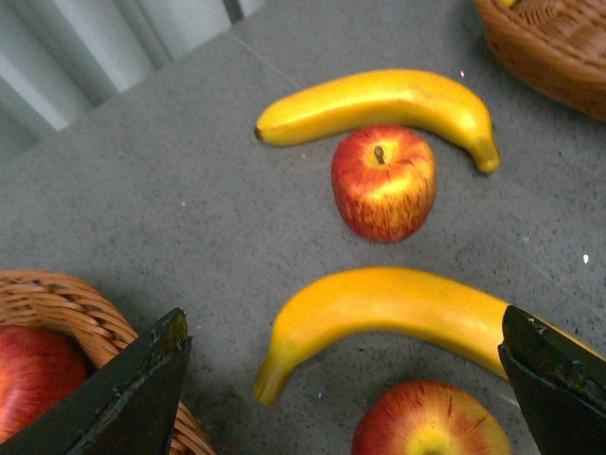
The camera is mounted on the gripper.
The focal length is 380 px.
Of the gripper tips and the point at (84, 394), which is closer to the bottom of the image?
The point at (84, 394) is nearer the bottom of the image than the gripper tips.

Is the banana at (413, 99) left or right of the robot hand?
From the hand's current position, the banana at (413, 99) is to the right.

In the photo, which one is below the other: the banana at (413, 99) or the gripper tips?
In the photo, the gripper tips are below the banana at (413, 99).

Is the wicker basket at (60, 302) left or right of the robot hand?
From the hand's current position, the wicker basket at (60, 302) is to the left.

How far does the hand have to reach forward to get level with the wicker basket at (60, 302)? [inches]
Measured along the approach axis, the fingertips are short of the wicker basket at (60, 302) by 3.3in.

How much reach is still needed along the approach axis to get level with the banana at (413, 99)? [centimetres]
The along-axis distance from the fingertips to the banana at (413, 99) works out to 22.1cm.

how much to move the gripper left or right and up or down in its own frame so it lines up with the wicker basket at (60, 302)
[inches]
To center the wicker basket at (60, 302) on the tool axis, the gripper moves 5.7in to the left and 2.7in down.

